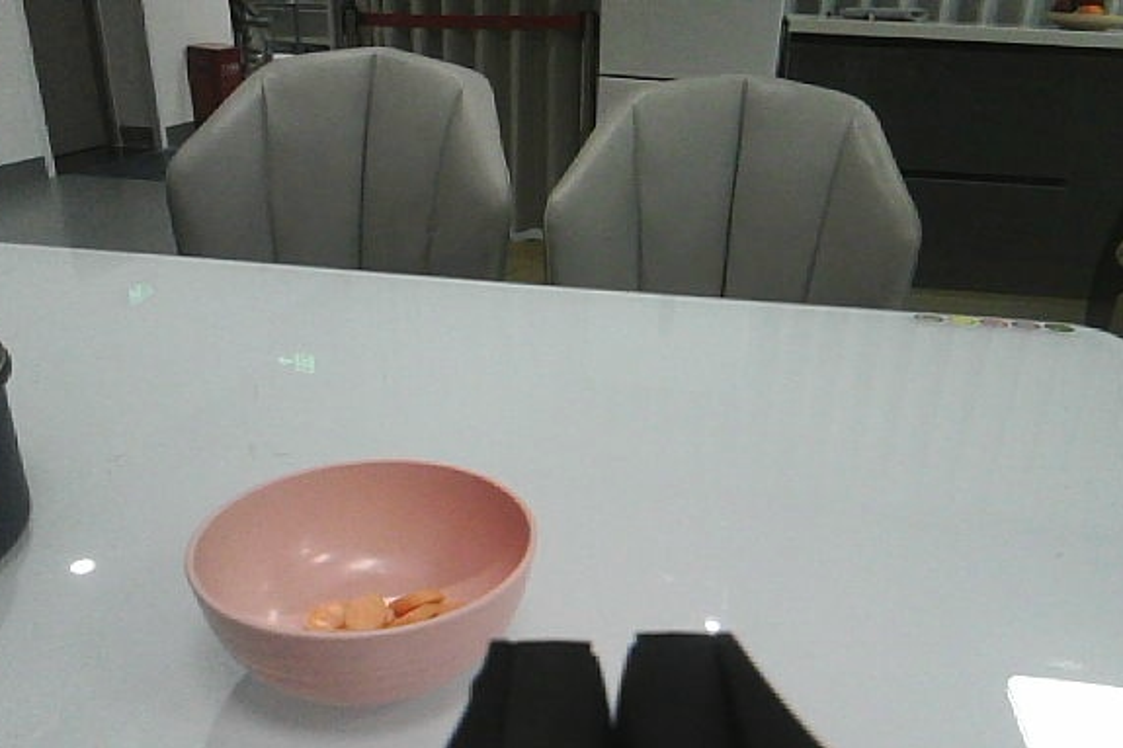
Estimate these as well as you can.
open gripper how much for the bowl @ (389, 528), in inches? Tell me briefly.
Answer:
The physical width of the bowl @ (389, 528) comes out to 4.7 in.
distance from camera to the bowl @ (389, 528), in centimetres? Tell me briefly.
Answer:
In camera coordinates, the bowl @ (389, 528) has a depth of 44.2 cm.
